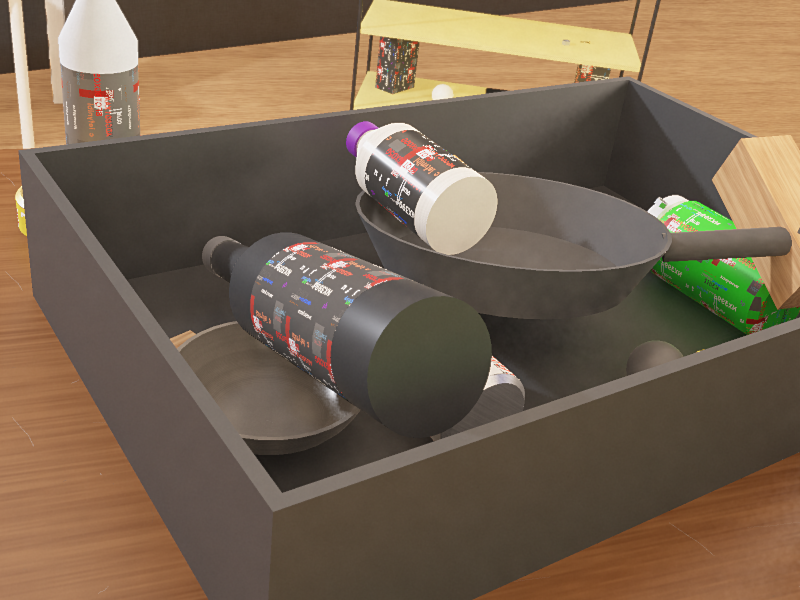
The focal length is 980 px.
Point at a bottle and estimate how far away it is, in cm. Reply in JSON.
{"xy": [423, 185], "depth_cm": 68.8}
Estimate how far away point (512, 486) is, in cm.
50.3
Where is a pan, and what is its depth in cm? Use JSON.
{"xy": [558, 242], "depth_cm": 82.2}
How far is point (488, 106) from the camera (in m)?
0.896
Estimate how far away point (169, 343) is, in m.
0.507
